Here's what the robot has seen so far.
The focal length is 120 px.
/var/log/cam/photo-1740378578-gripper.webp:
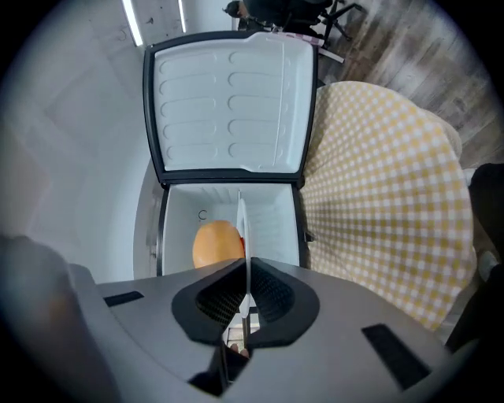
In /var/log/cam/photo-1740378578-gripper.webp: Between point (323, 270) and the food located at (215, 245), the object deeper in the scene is point (323, 270).
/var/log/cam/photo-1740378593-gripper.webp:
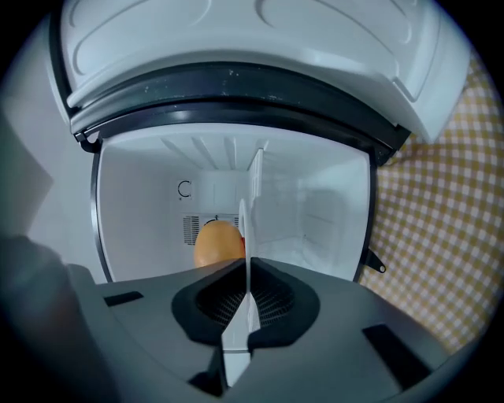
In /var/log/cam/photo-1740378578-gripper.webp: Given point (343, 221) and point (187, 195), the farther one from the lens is point (187, 195).
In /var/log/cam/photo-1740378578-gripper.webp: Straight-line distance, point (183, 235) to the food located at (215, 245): 39.5 centimeters.
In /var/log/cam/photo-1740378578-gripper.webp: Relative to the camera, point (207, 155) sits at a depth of 30.7 centimeters.
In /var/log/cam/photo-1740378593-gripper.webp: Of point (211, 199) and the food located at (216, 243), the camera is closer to the food located at (216, 243).
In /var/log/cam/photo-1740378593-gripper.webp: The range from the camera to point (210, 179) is 31.9 centimeters.
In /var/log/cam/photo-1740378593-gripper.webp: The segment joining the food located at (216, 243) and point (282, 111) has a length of 15.2 centimeters.
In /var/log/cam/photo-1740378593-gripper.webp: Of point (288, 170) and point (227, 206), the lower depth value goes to point (288, 170).
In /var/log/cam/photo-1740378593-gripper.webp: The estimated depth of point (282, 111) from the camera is 9.1 centimeters.
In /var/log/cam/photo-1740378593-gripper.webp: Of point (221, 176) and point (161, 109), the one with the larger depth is point (221, 176).
